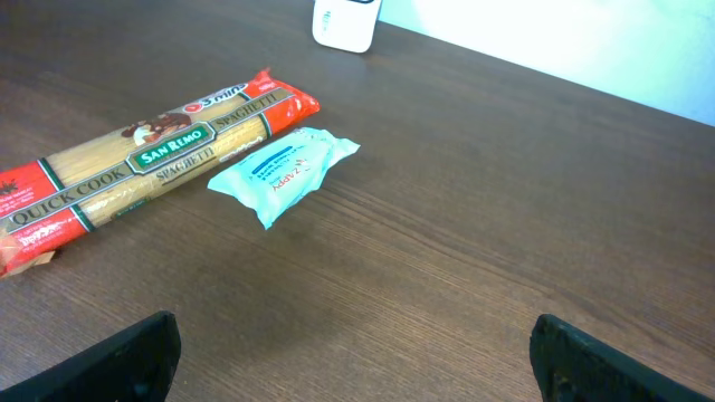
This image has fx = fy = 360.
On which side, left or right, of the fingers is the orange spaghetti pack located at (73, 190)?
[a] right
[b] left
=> b
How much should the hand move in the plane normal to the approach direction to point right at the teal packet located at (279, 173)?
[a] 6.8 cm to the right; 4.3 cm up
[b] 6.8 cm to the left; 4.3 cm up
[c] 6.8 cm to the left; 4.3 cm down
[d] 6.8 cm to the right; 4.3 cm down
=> c
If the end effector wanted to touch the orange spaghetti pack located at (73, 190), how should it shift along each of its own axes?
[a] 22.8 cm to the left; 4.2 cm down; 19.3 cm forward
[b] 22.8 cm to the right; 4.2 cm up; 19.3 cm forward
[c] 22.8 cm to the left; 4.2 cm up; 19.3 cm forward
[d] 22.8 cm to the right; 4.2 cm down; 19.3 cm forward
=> a
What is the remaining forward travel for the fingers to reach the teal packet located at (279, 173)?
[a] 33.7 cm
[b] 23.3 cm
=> b
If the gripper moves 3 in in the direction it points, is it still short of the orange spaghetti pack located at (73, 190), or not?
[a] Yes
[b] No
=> a
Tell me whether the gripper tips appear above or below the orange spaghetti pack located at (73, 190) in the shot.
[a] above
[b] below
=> b
